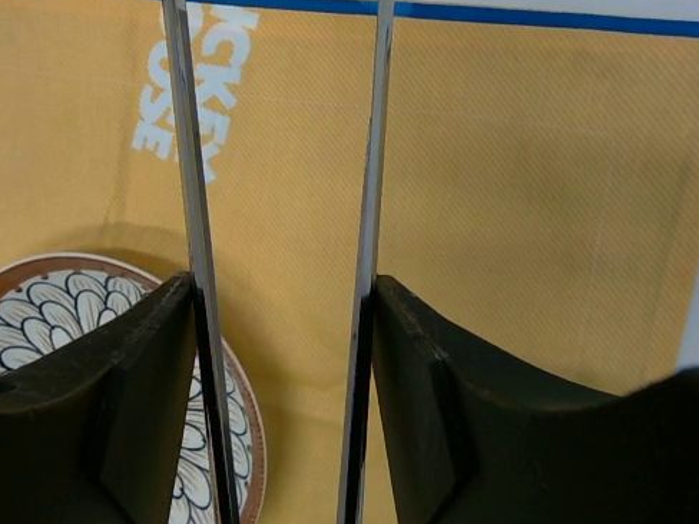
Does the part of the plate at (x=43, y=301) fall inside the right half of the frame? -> no
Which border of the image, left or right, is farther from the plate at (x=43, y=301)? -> right
